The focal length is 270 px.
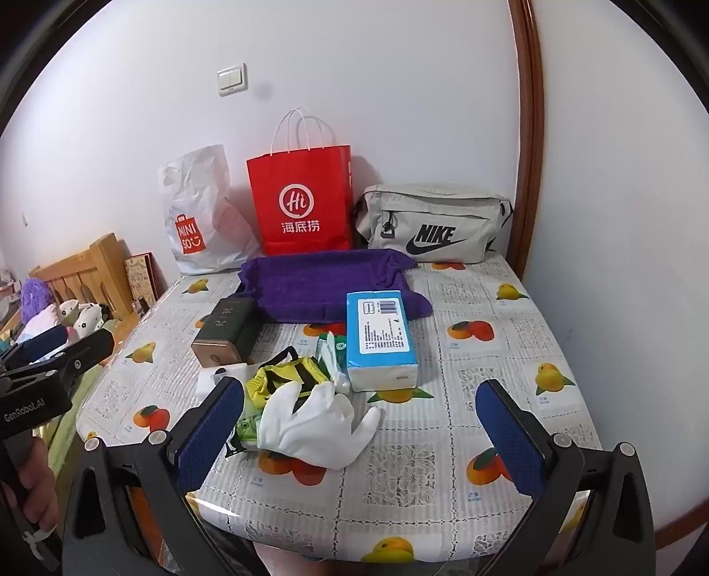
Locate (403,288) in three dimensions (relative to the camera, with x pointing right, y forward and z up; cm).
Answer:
(8.0, 50.9, 2.5)

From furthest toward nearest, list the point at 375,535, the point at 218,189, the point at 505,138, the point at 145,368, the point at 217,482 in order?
the point at 505,138 → the point at 218,189 → the point at 145,368 → the point at 217,482 → the point at 375,535

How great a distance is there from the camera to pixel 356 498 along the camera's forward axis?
0.236 metres

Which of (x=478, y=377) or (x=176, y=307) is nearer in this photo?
(x=478, y=377)

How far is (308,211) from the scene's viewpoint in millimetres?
611

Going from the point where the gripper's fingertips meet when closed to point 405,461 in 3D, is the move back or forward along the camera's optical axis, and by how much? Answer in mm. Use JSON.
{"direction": "forward", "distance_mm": 143}

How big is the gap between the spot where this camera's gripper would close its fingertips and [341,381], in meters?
0.221

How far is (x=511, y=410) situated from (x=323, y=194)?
0.597 metres

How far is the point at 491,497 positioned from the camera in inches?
8.56

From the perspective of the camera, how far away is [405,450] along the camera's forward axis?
0.929 feet

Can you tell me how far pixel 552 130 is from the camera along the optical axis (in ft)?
1.512

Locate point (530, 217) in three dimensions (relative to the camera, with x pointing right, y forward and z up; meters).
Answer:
(0.493, 0.655, 0.245)

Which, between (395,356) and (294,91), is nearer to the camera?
(395,356)

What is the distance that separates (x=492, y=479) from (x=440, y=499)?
0.218 ft

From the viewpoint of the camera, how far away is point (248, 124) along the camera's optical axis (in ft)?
1.924

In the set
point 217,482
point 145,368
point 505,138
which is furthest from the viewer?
point 505,138

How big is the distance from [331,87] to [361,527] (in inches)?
33.40

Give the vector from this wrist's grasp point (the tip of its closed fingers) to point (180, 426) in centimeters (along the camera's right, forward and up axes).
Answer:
(-5.9, -6.2, -0.4)

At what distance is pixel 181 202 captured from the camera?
0.516 m

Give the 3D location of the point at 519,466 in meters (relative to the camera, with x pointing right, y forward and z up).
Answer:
(0.051, 0.065, -0.053)

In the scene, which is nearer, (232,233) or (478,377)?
(478,377)

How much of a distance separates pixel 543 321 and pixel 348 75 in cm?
73.2

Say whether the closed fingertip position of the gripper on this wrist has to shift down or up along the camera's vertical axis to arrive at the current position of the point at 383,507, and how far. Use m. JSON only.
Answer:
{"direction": "down", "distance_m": 0.180}

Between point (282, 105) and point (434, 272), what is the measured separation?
590mm

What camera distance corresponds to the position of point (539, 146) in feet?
1.733

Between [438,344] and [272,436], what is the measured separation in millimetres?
286

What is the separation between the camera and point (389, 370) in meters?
0.333
